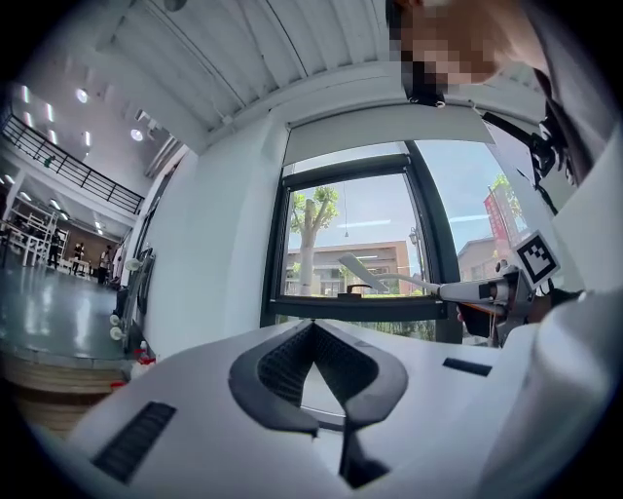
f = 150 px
[INFO] camera depth of point 245,171: 836 millimeters
[INFO] point 184,266 camera distance: 809 millimeters
[INFO] farthest of point 329,120 and point 338,306: point 329,120
[INFO] front-most of point 342,150, point 229,323: point 229,323
[INFO] camera-to-point 217,286 distance: 640 millimeters
[INFO] real distance point 329,120 to point 342,150: 520 millimeters
[INFO] point 229,323 ↔ point 217,286 distance: 188 millimeters
[INFO] distance from point 245,171 to point 184,266: 759 millimeters
